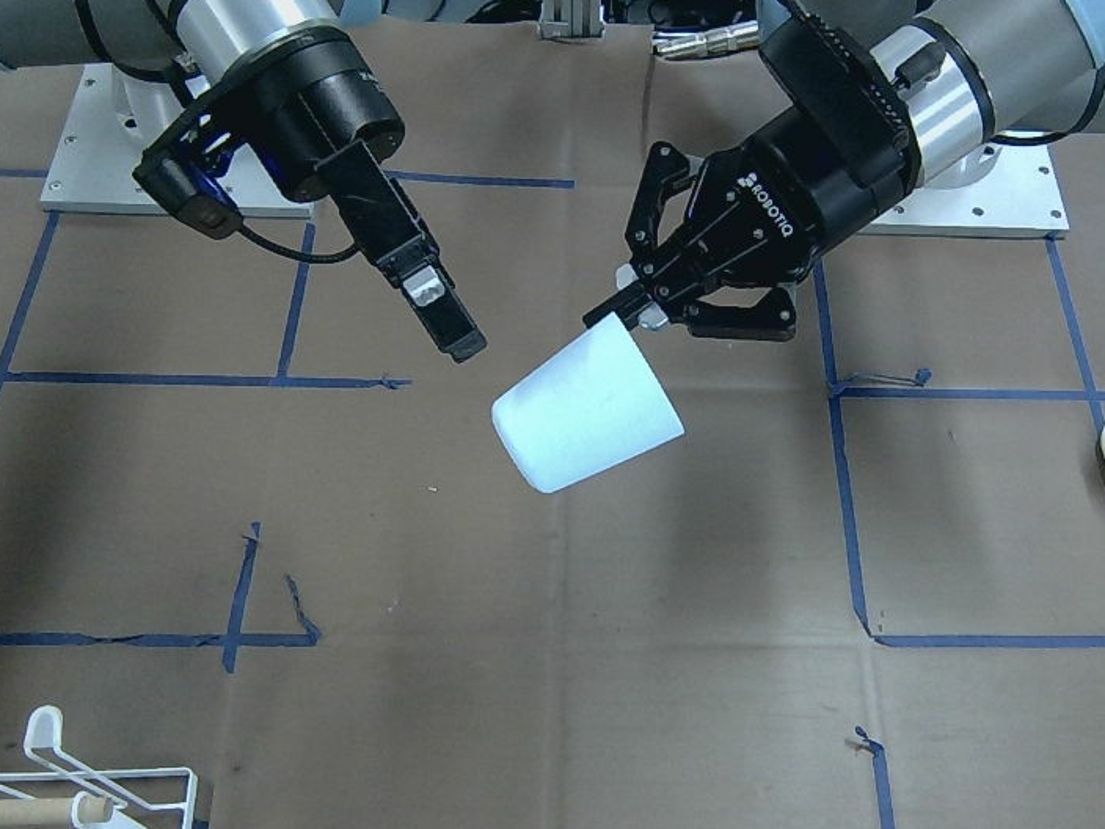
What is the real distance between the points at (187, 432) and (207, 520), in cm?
9.1
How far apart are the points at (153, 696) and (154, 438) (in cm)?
23.0
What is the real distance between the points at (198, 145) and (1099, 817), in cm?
74.3
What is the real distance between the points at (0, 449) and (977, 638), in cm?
81.8
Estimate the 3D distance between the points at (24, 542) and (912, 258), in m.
0.827
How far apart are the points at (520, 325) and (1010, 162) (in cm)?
53.2
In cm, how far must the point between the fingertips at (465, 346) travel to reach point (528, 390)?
5.1
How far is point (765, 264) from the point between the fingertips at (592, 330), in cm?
9.9
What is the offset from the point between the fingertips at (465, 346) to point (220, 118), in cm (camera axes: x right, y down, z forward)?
-12.1, -11.3, -3.2
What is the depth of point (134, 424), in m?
0.935
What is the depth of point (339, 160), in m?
0.520
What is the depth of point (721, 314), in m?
0.576
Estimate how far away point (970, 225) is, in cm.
108.4
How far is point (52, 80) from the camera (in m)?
1.123
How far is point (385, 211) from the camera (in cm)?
51.6
